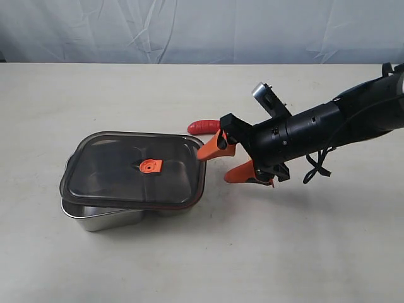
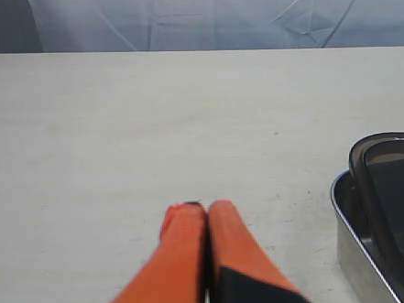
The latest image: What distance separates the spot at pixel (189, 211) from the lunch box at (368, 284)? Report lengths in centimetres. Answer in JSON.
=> {"answer_cm": 21.7}
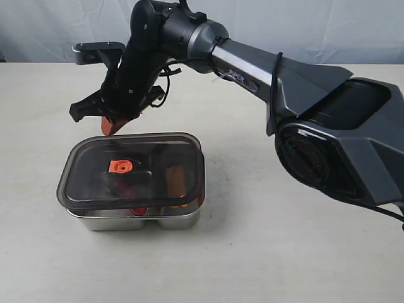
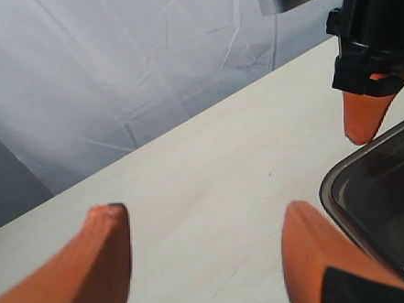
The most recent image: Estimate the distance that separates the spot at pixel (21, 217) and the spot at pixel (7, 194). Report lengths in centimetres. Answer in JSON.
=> {"answer_cm": 11.6}
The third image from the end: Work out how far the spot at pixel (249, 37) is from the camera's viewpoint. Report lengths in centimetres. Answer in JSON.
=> {"answer_cm": 74.4}
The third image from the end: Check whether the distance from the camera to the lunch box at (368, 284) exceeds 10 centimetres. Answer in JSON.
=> {"answer": true}
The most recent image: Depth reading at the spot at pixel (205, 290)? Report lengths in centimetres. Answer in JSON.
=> {"answer_cm": 46.7}
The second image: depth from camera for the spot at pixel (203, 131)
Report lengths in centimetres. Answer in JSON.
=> {"answer_cm": 49.7}
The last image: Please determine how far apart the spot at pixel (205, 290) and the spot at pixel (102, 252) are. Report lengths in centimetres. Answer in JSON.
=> {"answer_cm": 39.3}
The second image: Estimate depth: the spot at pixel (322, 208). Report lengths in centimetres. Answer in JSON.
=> {"answer_cm": 39.3}
